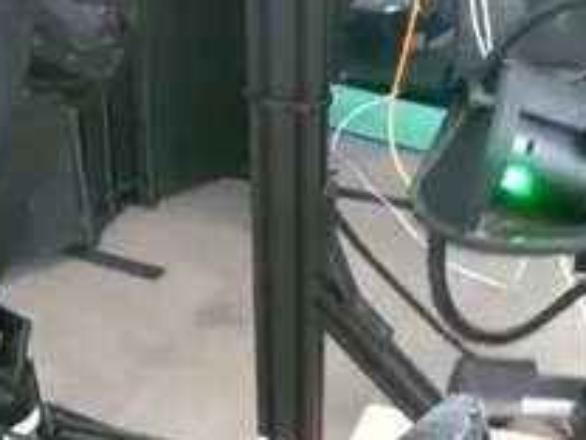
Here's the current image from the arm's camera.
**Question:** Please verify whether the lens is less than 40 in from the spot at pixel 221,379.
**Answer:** no

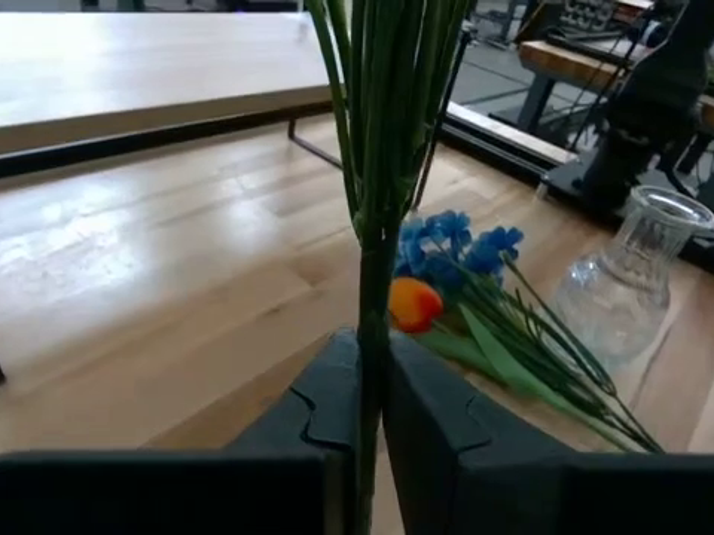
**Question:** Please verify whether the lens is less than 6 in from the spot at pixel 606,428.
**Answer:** no

